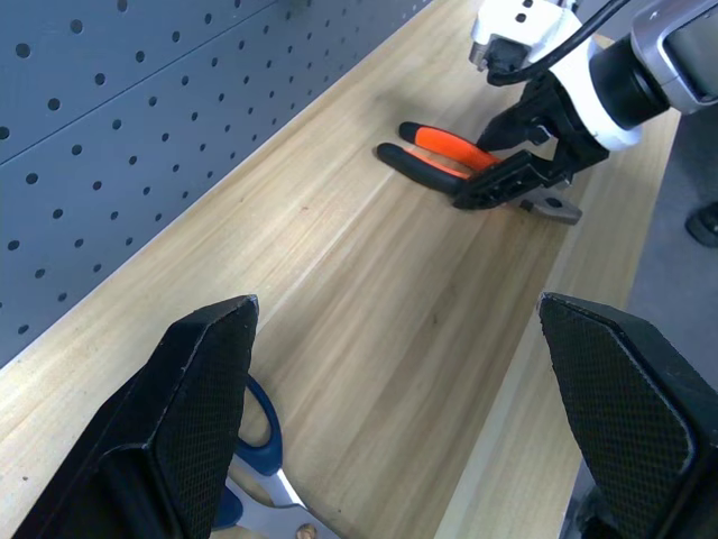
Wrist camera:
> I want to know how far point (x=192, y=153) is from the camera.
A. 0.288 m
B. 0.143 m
A
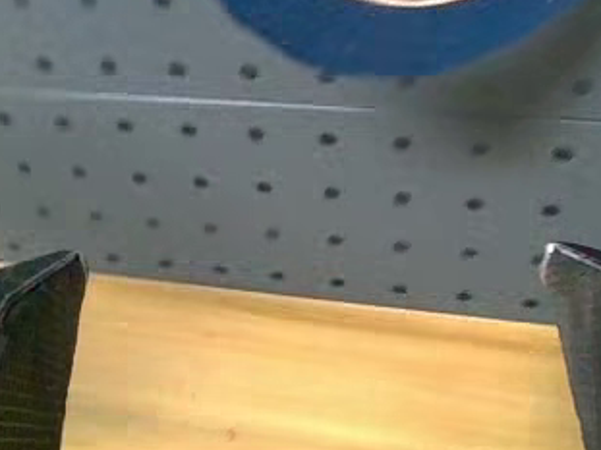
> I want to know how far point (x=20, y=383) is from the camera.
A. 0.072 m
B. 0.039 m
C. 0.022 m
A
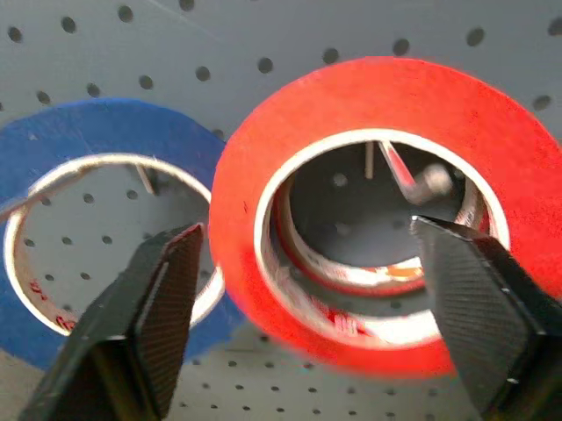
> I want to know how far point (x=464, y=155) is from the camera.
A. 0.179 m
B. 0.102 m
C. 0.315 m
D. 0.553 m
B
